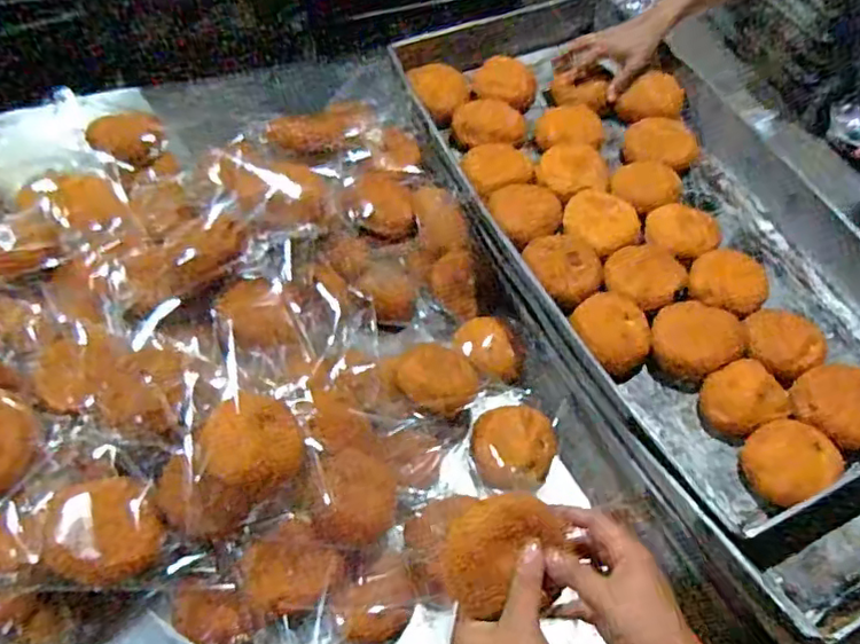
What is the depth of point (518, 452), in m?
0.72
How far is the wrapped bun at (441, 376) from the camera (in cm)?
73.7
